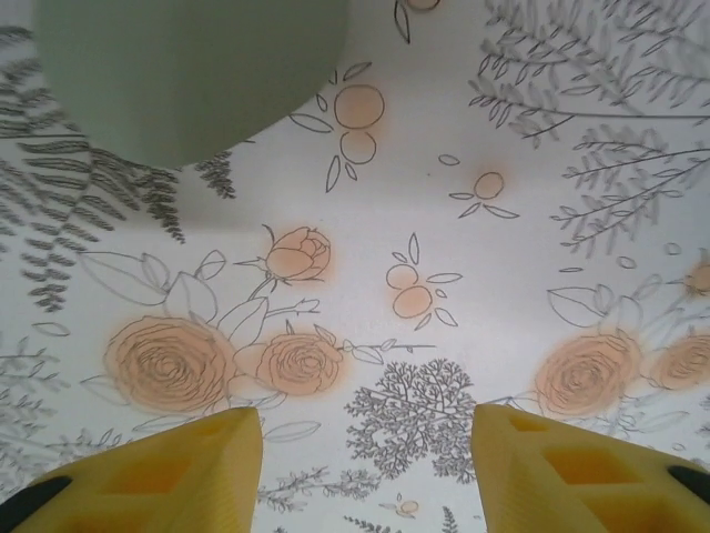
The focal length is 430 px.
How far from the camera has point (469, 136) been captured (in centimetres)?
11.6

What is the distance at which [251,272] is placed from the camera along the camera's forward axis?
5.02 inches

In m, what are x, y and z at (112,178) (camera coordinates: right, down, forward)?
(-0.064, -0.023, 0.111)

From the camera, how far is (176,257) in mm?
123

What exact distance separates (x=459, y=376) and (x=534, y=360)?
28mm

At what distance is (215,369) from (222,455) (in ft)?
0.246

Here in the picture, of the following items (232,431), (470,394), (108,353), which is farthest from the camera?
(470,394)

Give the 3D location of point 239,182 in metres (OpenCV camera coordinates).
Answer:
(-0.032, -0.023, 0.115)

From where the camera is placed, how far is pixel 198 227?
0.120 metres

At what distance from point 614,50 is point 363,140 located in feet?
0.225

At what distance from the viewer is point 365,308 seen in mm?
137

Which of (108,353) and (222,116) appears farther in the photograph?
(108,353)

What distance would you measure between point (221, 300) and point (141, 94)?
59mm

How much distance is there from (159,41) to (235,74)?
1.8 cm

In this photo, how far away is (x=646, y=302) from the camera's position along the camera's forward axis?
148 mm

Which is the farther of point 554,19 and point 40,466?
point 40,466

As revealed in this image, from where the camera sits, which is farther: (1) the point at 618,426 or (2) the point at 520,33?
(1) the point at 618,426

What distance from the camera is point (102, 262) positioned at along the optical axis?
121mm

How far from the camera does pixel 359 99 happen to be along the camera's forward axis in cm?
10.9

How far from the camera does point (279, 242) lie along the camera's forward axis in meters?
0.124

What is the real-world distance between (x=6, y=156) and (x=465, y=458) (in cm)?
18.1

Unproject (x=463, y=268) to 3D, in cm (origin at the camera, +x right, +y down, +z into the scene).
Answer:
(3.2, 0.0, 13.4)

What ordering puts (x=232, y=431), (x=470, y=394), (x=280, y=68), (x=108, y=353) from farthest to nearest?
(x=470, y=394) → (x=108, y=353) → (x=280, y=68) → (x=232, y=431)
